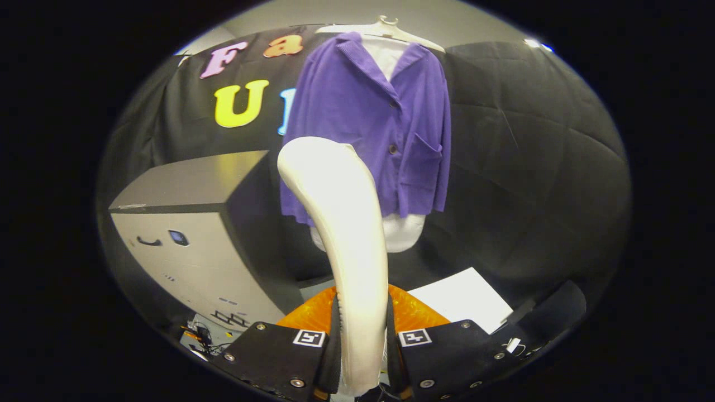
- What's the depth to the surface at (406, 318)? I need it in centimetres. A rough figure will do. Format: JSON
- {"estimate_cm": 8}
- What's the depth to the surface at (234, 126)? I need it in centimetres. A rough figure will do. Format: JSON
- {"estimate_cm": 63}
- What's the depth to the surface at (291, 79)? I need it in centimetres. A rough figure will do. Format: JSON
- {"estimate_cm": 59}
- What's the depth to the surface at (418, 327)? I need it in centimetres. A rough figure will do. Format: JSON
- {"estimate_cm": 7}
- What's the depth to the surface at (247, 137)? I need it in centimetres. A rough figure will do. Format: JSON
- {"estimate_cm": 67}
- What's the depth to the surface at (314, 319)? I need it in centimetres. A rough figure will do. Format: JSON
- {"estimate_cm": 8}
